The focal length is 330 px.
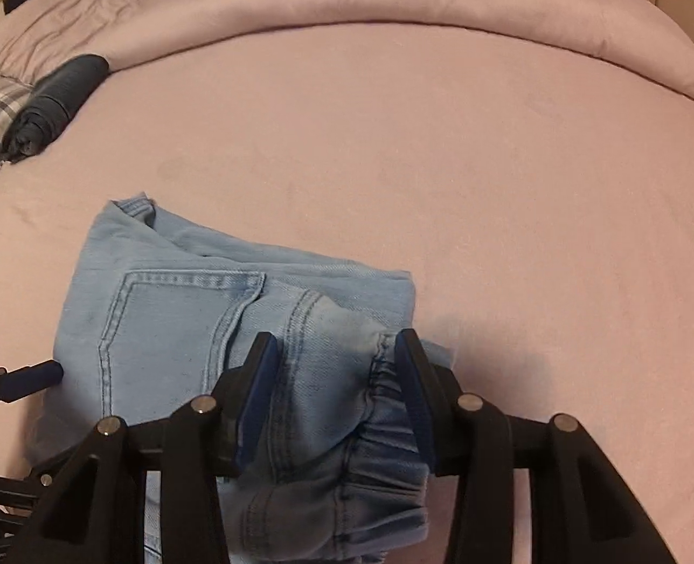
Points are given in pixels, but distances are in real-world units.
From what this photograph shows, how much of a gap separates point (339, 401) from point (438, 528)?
7.9cm

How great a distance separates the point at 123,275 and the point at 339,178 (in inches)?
5.82

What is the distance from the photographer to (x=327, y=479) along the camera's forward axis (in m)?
0.110

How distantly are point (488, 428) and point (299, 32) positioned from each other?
0.464 meters

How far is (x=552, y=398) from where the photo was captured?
0.130 metres

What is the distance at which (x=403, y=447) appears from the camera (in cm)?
11.2

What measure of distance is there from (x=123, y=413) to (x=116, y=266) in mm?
85

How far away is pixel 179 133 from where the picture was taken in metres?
0.268

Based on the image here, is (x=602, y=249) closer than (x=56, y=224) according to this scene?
Yes

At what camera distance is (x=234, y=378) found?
0.091 metres

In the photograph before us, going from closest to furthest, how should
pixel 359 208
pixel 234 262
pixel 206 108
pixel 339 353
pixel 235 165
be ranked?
pixel 339 353, pixel 234 262, pixel 359 208, pixel 235 165, pixel 206 108

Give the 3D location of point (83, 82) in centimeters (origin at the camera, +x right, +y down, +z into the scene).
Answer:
(-46.7, -34.1, 36.3)

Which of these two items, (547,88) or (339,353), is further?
(547,88)

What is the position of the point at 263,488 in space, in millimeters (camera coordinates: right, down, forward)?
(-31, 80, 107)

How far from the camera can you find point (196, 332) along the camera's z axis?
5.40 inches

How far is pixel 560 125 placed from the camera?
210mm

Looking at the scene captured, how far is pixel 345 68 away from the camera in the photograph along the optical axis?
0.279 m

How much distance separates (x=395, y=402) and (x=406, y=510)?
0.045 meters

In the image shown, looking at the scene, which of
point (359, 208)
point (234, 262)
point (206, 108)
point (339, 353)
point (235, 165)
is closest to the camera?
point (339, 353)

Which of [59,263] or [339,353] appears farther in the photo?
[59,263]

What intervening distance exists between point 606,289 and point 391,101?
213 millimetres

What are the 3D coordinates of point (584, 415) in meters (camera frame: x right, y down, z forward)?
(0.116, 0.068, 0.122)

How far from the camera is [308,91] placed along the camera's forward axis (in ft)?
0.871
